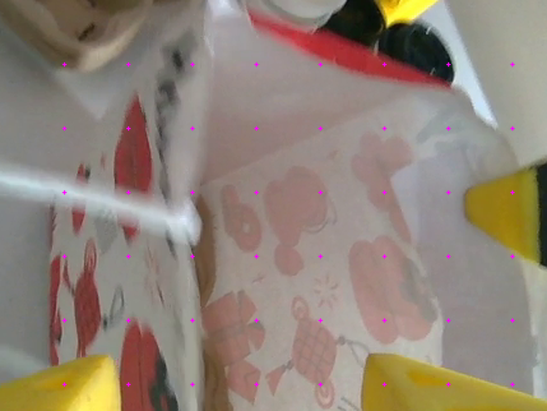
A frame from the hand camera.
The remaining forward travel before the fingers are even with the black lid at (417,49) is 40.6 centimetres.
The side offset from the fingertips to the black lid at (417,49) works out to 16.8 centimetres right.
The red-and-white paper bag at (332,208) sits 14.3 centimetres from the gripper's fingertips.
